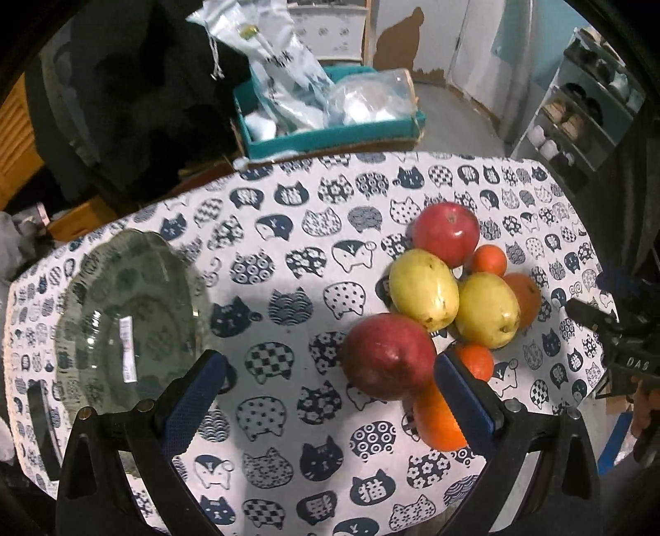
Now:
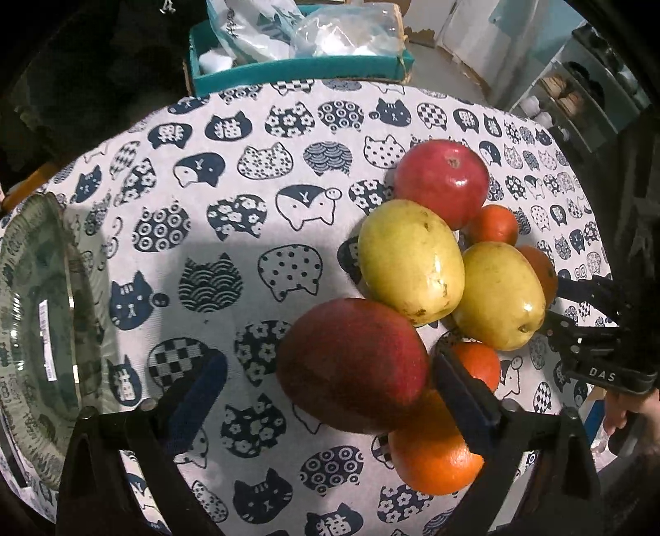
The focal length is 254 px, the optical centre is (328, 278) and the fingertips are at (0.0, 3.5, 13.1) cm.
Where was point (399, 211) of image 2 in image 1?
[414, 258]
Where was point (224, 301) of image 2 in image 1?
[301, 318]
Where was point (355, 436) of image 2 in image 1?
[389, 413]
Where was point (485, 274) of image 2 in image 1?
[473, 294]
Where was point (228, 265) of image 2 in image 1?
[302, 295]
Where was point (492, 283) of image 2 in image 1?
[478, 299]
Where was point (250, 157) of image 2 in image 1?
[310, 219]
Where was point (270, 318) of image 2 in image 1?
[332, 330]
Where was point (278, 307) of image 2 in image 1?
[337, 323]
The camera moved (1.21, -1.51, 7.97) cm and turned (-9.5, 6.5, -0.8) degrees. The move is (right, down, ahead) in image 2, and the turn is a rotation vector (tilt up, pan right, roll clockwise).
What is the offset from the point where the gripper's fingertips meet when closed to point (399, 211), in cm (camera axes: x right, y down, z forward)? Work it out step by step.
Same point in image 1: (414, 258)
Lens distortion: too large to triangulate
Depth by eye ≈ 12.9 cm
Right of the camera ≈ 3.8 cm
Down from the camera ≈ -3.6 cm
From the fingertips = (right, down, depth) - fingertips = (3.8, -3.6, 12.9) - (0.0, 3.5, 13.1) = (3.8, -7.1, -0.2) cm
Is that point where the fingertips would close? no
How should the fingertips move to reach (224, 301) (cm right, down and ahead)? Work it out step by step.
Same point in image 1: (301, 318)
Lens distortion: too large to triangulate
Depth by eye ≈ 14.0 cm
Right of the camera ≈ -6.1 cm
Down from the camera ≈ 1.4 cm
From the fingertips = (right, down, depth) - fingertips = (-6.1, 1.4, 14.0) - (0.0, 3.5, 13.1) = (-6.1, -2.1, 0.9) cm
Is that point where the fingertips would close? no
